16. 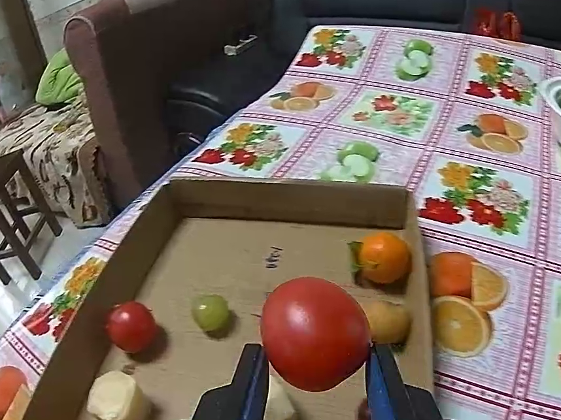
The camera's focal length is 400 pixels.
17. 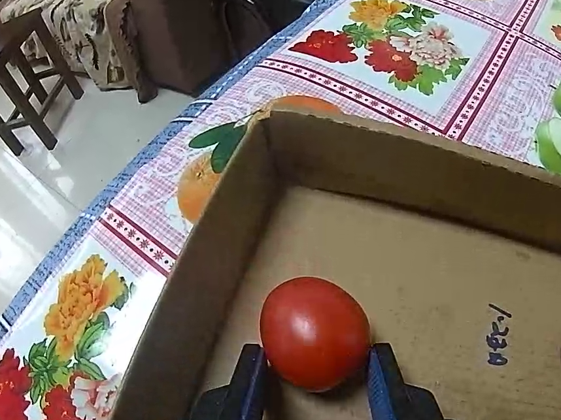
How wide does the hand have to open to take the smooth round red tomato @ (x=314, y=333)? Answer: Roughly 1.2 in.
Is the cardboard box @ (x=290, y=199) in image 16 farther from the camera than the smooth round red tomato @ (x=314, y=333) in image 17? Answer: Yes.
